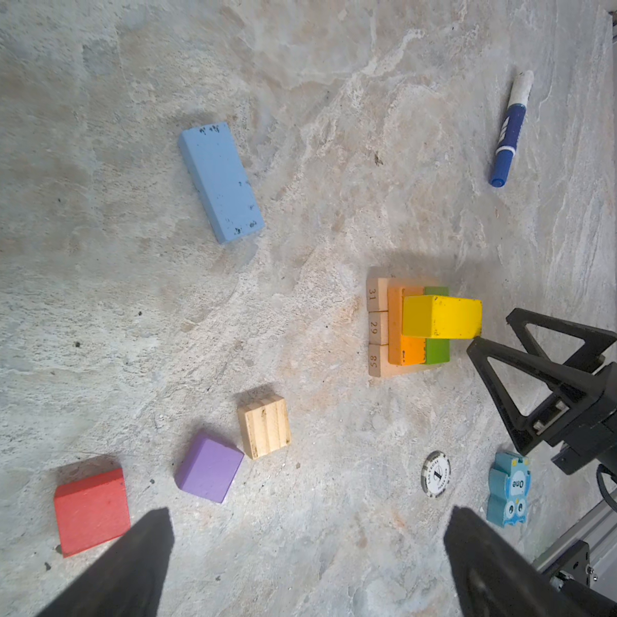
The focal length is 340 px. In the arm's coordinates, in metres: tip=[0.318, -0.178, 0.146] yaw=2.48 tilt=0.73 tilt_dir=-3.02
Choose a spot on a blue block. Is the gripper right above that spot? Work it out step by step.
Blue block: at (209, 148)
Going straight down, the gripper lands at: (184, 423)
Error right in the picture: about 0.008 m
Error up in the picture: about 0.152 m
Picture right, in the arm's axes = (cos(yaw), sin(yaw)) = (cos(2.48), sin(2.48)) = (-0.789, 0.614)
Picture up, in the arm's axes = (-sin(yaw), cos(yaw)) = (-0.614, -0.789)
Move = error right * picture right + error up * picture up = 0.008 * (-0.789, 0.614) + 0.152 * (-0.614, -0.789) = (-0.100, -0.115) m
Target = tip + move = (0.318, -0.178) + (-0.100, -0.115) = (0.218, -0.293) m
Distance to move = sqrt((-0.100)^2 + (-0.115)^2) = 0.152 m
Lined up (within 0.02 m)? 0.152 >= 0.02, so no
